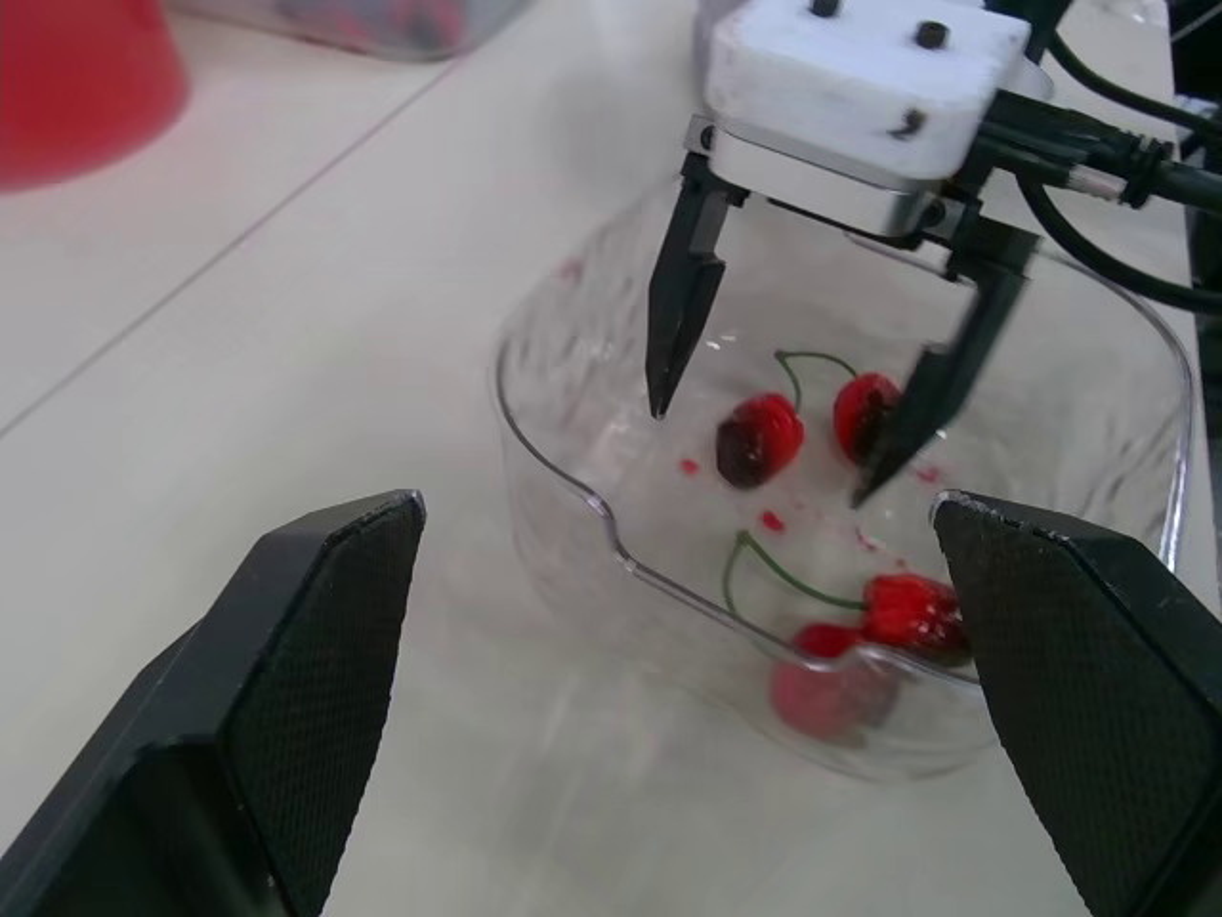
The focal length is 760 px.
How wide is the cherry located at column 760, row 438 where the fingers would close on it?
A) 3.0 centimeters B) 1.6 centimeters C) 5.5 centimeters D) 10.2 centimeters
A) 3.0 centimeters
What's the distance between the cherry located at column 760, row 438 and the green stem located at column 745, row 543?
A) 1.9 centimeters B) 1.1 centimeters C) 3.3 centimeters
C) 3.3 centimeters
How much distance separates the camera from the green stem located at column 745, row 543?
A) 23.5 centimeters B) 10.8 centimeters
A) 23.5 centimeters
what is distance of the cherry located at column 760, row 438 to the camera
A) 15.4 centimeters B) 23.5 centimeters
B) 23.5 centimeters
